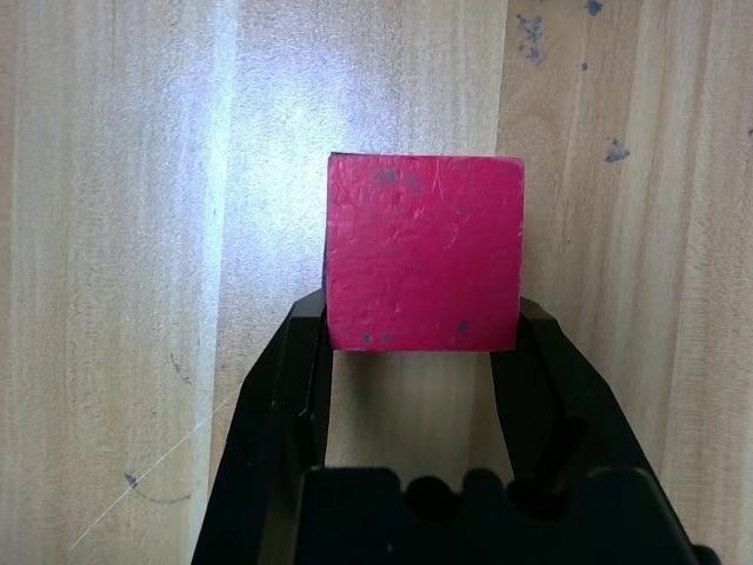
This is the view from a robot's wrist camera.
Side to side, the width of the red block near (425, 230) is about 4 centimetres.
